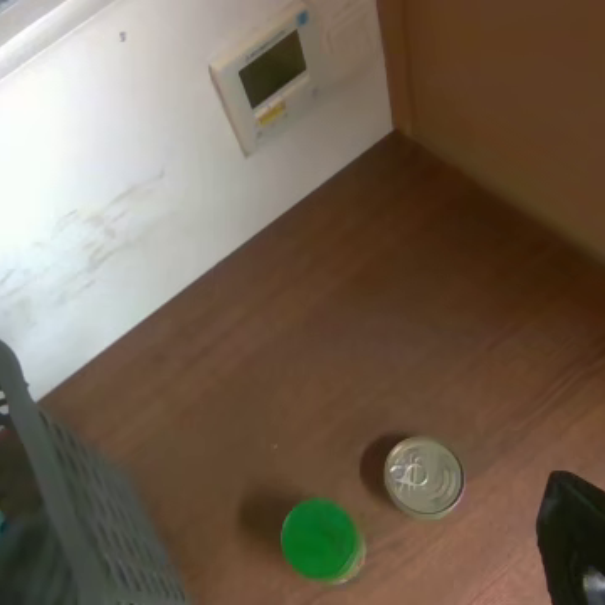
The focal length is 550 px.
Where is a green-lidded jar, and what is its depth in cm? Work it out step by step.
Pixel: (323, 545)
Edges: (291, 511), (355, 575)
Span in the image = √((355 - 291)² + (575 - 511)²) = 91 px
True span ≈ 7.8 cm
Depth = focal length × true span / span in the image = 550 × 7.8 / 91 = 47.1 cm
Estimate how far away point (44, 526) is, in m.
0.612
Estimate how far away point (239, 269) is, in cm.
74.9
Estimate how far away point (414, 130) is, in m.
0.768
